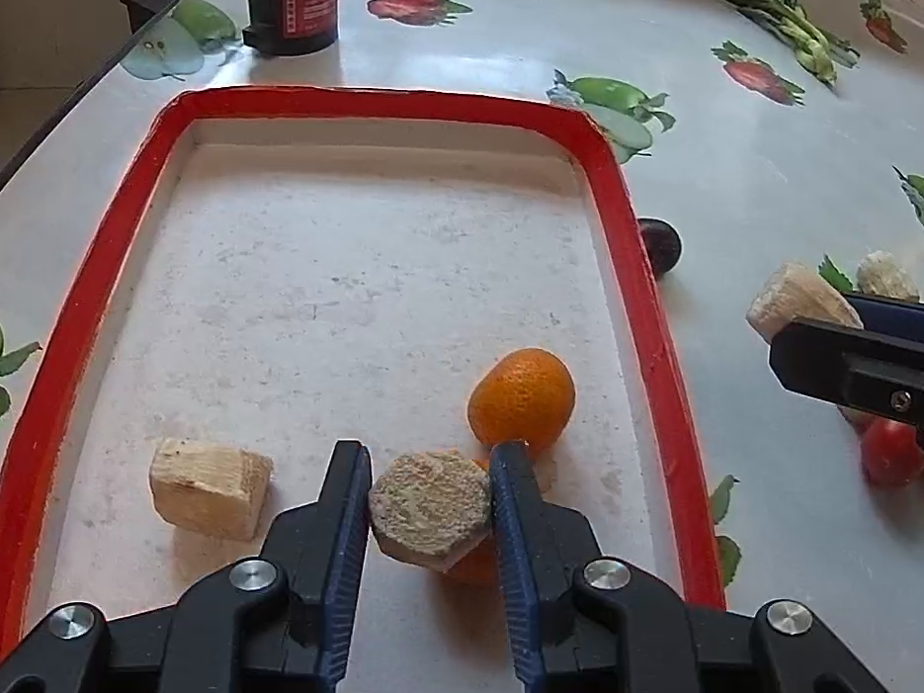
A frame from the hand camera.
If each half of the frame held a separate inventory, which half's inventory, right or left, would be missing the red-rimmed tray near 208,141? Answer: right
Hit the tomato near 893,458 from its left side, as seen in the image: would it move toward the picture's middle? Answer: no
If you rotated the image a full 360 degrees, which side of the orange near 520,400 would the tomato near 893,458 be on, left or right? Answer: right
